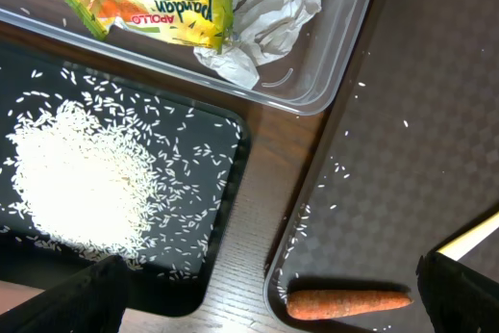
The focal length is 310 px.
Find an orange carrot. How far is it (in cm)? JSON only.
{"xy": [347, 301], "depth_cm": 31.7}
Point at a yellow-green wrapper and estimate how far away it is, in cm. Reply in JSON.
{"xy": [154, 6], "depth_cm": 21.7}
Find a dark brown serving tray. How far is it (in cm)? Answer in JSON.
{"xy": [423, 131], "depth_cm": 30.0}
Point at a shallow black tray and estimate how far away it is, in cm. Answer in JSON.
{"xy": [210, 266], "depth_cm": 30.5}
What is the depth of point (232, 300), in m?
0.317
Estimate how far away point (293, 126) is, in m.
0.290
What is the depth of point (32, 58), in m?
0.258
